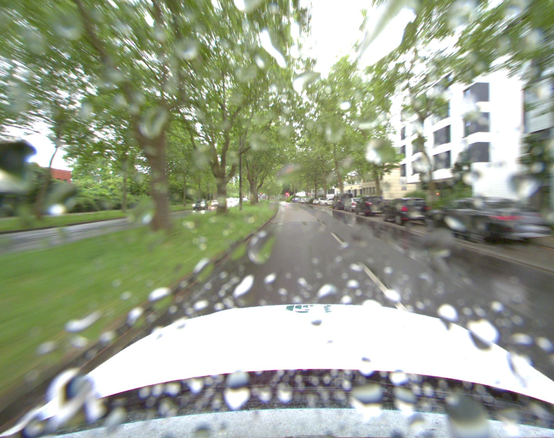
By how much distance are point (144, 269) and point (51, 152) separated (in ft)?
71.8

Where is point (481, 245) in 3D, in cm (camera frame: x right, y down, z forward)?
(608, 77, 780)

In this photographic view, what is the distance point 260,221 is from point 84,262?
1140cm

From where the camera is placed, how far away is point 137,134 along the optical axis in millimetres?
9857

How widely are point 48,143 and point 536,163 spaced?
36833 mm

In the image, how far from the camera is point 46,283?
4.54 meters

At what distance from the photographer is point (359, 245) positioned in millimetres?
8865

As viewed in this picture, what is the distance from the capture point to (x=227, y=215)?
1993cm

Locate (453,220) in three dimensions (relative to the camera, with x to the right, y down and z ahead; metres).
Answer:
(6.38, 0.06, 9.55)

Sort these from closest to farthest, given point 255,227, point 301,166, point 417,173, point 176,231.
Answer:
point 176,231, point 255,227, point 417,173, point 301,166

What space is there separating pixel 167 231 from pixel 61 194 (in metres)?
36.8

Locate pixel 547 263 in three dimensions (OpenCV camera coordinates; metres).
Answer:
(5.78, 0.94, 5.51)

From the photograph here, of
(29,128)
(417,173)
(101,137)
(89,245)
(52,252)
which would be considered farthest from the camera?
(417,173)

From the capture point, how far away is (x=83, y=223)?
22360 mm

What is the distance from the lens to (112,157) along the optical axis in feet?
107

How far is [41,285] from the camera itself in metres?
4.46

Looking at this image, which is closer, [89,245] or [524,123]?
[89,245]

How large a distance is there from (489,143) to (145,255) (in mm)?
32197

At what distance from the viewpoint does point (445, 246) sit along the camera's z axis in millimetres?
8086

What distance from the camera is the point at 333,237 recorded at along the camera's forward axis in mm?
10794

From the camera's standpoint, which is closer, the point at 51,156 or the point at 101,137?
the point at 51,156

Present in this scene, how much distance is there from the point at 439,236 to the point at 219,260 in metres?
7.80

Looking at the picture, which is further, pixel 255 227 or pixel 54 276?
pixel 255 227
